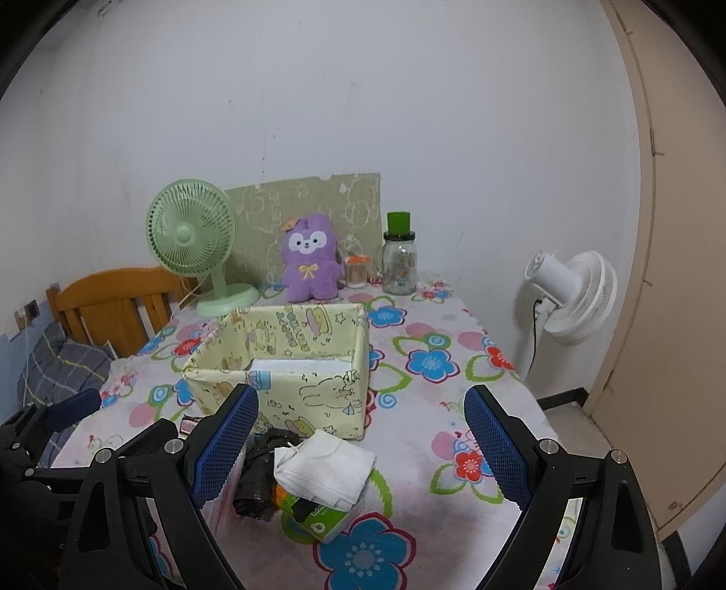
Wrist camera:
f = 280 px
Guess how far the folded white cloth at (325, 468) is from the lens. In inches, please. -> 8.0
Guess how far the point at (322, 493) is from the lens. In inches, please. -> 7.2
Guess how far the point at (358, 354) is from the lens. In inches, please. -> 10.7
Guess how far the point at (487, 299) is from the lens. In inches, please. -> 31.9
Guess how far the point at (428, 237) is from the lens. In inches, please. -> 28.6
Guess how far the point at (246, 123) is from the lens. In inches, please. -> 22.2
